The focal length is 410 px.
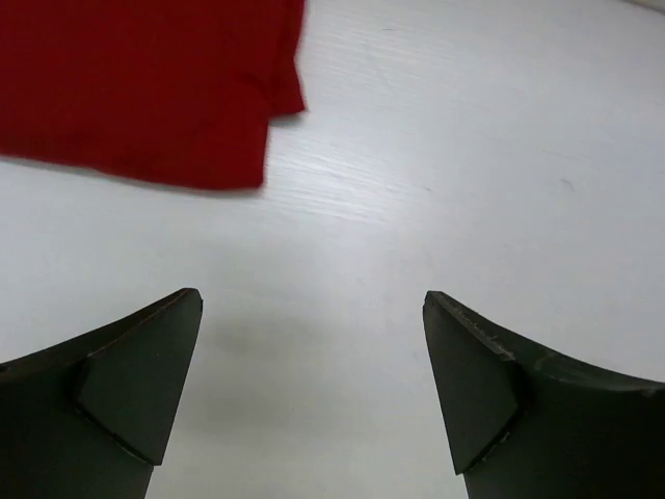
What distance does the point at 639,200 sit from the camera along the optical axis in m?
0.36

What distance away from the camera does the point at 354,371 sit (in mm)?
318

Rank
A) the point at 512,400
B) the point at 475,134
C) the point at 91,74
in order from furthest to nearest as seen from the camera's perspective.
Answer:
the point at 475,134
the point at 91,74
the point at 512,400

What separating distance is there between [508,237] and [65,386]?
332 millimetres

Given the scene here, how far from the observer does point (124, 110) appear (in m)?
0.29

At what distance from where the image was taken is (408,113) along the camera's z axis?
32.5 cm

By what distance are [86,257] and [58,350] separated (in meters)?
0.23

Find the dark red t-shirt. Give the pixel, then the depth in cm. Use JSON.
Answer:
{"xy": [144, 82], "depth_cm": 28.9}

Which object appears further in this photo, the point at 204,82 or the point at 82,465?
the point at 204,82

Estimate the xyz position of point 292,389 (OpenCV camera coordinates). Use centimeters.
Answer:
(-2.4, 10.4, 31.1)

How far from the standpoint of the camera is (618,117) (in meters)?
0.35

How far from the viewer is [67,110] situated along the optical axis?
0.28m

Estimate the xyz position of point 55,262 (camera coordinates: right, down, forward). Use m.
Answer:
(-0.191, 0.006, 0.287)

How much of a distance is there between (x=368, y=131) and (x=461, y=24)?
12.2cm

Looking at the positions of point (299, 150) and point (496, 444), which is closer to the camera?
point (496, 444)

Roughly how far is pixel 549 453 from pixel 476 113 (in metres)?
0.32

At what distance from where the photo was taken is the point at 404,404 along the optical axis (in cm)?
32.4

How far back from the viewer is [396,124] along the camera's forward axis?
12.74 inches
